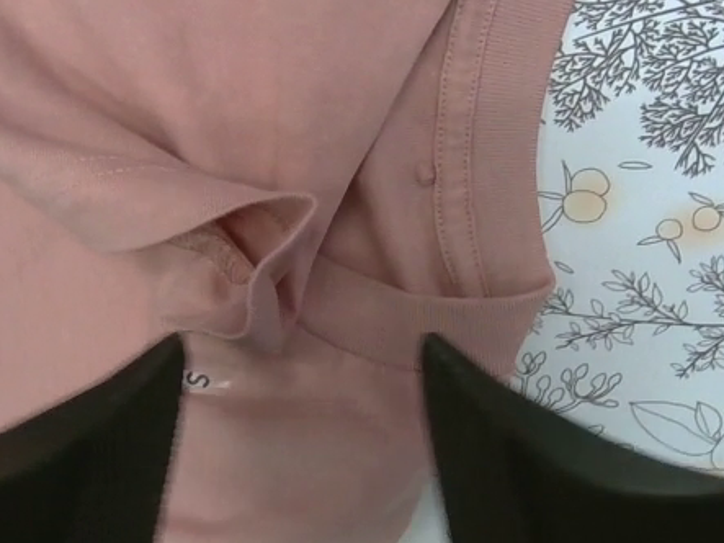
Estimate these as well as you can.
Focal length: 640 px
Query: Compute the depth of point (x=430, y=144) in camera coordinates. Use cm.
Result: 18.1
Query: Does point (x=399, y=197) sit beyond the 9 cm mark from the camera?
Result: Yep.
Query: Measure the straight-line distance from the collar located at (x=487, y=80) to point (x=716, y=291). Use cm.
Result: 8.3
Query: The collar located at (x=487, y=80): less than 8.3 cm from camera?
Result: Nope.
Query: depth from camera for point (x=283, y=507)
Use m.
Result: 0.202
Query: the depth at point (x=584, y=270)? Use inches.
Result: 7.2
